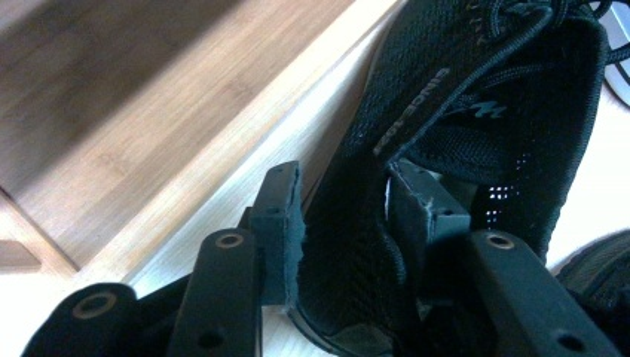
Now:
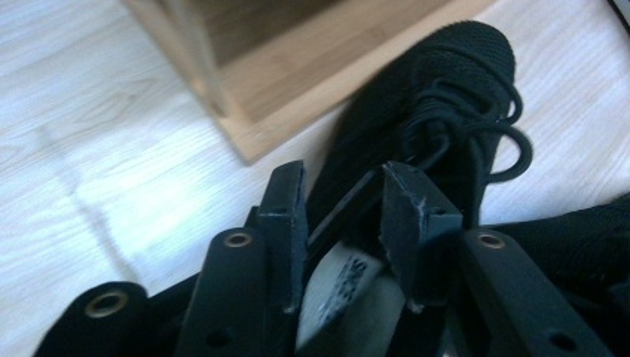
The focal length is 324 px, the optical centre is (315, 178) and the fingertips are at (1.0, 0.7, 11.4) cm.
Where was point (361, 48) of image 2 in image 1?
[219, 116]
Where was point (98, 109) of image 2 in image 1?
out of view
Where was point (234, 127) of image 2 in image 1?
[49, 281]
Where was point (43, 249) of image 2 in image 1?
out of view
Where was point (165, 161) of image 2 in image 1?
out of view
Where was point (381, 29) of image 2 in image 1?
[243, 81]
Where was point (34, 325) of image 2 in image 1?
out of view
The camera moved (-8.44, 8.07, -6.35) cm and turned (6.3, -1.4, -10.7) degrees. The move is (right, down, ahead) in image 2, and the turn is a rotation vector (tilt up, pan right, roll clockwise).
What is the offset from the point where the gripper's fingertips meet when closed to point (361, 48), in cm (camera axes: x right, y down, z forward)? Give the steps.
In image 1: (219, 116)
Lens distortion: small
With the camera's turn undone = (219, 116) rotated by (-6.3, 1.4, 10.7) degrees = (239, 137)
Disparity in x = 239 - 361 = -122 px
Pixels from centre = 239 - 315 = -76 px
Depth = (focal length * move right - pixels from centre * move ahead) / disparity = (324 * (-8.44) - (-76) * (-6.35)) / (-122) = (-2734.56 - 482.6) / (-122) = -3217.16 / (-122) = 26.4 cm
Right of the camera: about 3.8 cm
Down from the camera: about -10.7 cm
Offset = (right, down, depth) - fingertips = (3.8, -10.7, 26.4) - (1.0, 0.7, 11.4) = (2.8, -11.4, 15.0) cm
Is that point where the fingertips would close? no
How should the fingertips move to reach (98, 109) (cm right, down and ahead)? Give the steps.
In image 1: out of view, so can't triangulate
Depth by eye: about 23.2 cm
Right of the camera: about -15.7 cm
Down from the camera: about -5.0 cm
Offset = (right, down, depth) - fingertips = (-15.7, -5.0, 23.2) - (1.0, 0.7, 11.4) = (-16.7, -5.7, 11.8) cm
Is that point where the fingertips would close? no
